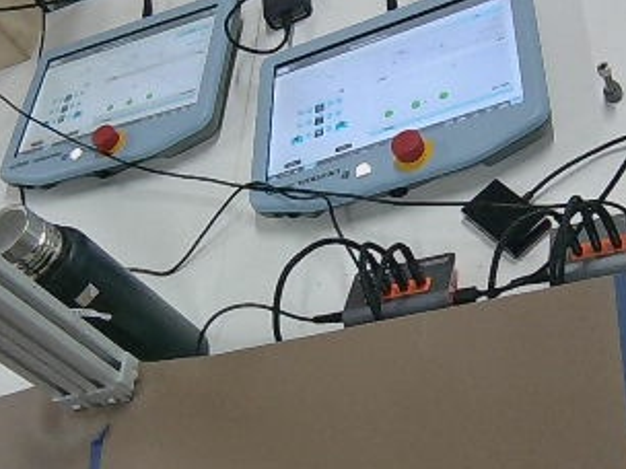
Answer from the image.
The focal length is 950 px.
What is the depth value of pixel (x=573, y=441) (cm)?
55.3 cm
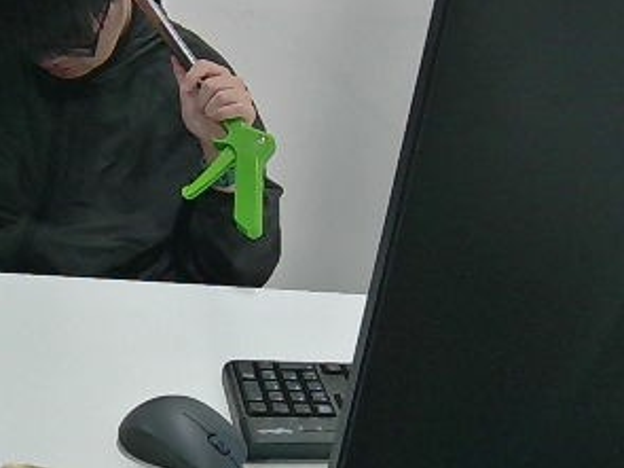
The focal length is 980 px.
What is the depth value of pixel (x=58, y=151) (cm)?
127.4 cm
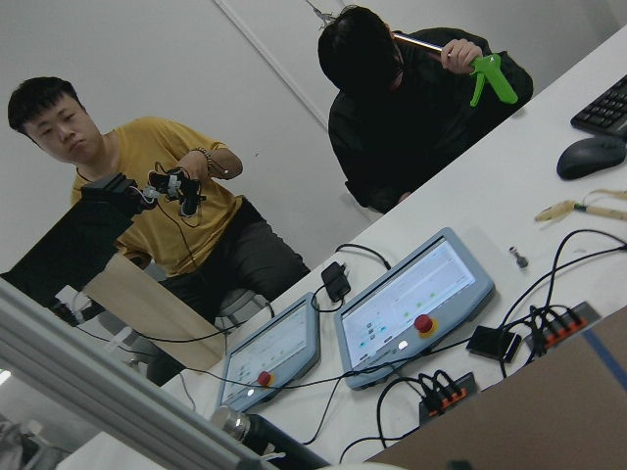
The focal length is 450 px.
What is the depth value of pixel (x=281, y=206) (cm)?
244.9 cm
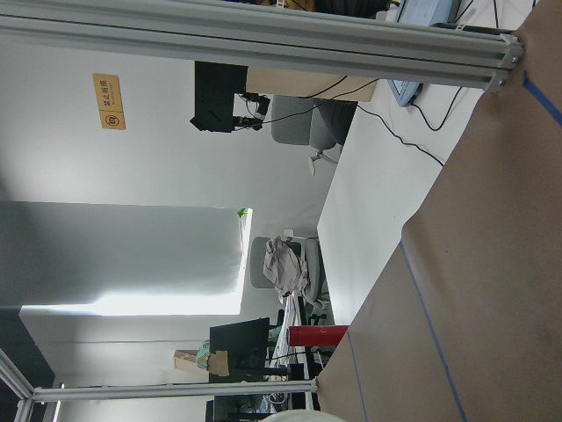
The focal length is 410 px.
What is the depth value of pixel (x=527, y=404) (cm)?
48.9 cm
